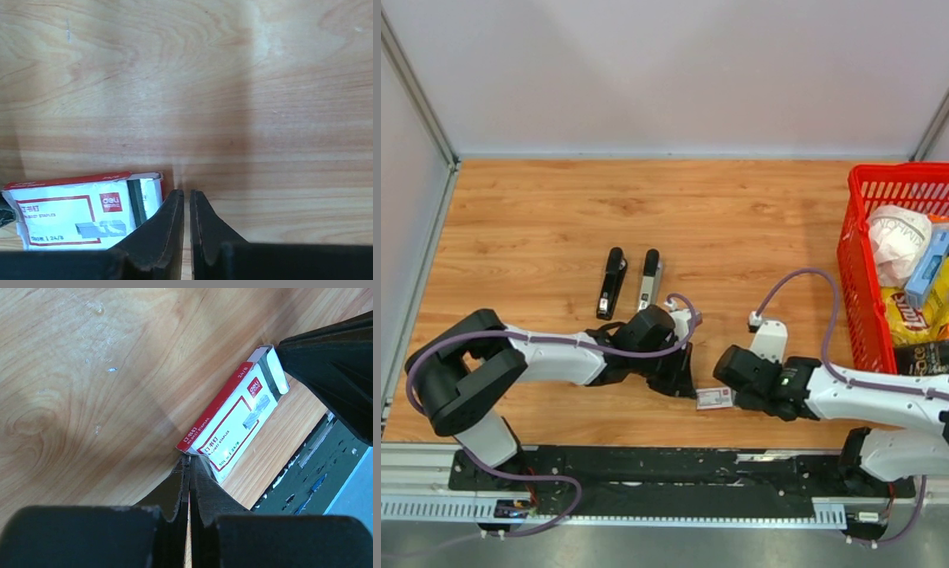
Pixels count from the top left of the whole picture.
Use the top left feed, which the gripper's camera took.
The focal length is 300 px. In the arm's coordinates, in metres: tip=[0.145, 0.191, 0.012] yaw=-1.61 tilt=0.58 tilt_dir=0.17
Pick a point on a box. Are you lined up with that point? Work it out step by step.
Box: pixel (80, 215)
Going straight down, the gripper lands at: (176, 196)
Error right in the picture ≈ -0.046 m
Error up in the picture ≈ -0.007 m
Picture right, in the arm's axes = (cos(yaw), sin(yaw)) = (cos(-1.61), sin(-1.61)) = (-0.039, -0.999)
Picture up, in the arm's axes = (-sin(yaw), cos(yaw)) = (0.999, -0.039)
Move = error right × picture right + error up × picture up = -0.046 × (-0.039, -0.999) + (-0.007) × (0.999, -0.039) = (-0.005, 0.046) m
New position = tip + move = (0.145, 0.191) + (-0.005, 0.046) = (0.140, 0.237) m
Length of the move = √((-0.005)² + 0.046²) = 0.046 m
Lined up (within 0.02 m)? 0.046 ≥ 0.02, so no
